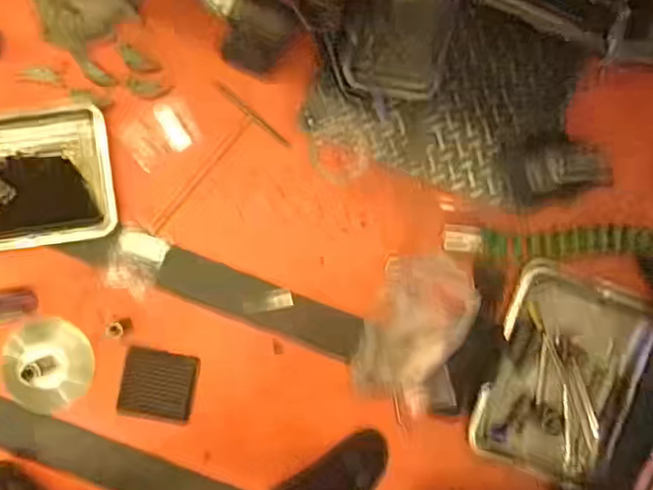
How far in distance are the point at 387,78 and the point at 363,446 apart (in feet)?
2.42

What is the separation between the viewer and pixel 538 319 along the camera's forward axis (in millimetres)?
1234

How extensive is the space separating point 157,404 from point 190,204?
405 mm

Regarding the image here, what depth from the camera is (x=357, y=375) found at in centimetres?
122.9

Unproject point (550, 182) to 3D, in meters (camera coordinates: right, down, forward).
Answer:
(0.450, -0.126, 1.252)

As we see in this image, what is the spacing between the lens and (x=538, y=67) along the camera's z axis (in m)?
1.23

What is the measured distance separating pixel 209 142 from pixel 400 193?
1.318 ft

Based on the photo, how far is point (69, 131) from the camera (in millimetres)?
1162

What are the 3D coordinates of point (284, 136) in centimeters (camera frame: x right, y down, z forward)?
(-8.5, -21.5, 121.0)

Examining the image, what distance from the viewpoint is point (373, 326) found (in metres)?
1.21

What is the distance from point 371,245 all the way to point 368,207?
74mm

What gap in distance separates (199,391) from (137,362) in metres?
0.14

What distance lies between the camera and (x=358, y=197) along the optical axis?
3.921 feet

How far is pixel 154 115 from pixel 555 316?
2.936 feet

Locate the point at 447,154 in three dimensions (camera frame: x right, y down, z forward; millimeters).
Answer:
(241, -182, 1240)

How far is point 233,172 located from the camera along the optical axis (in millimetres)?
1209

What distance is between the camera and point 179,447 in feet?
3.97

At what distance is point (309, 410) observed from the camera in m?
1.24
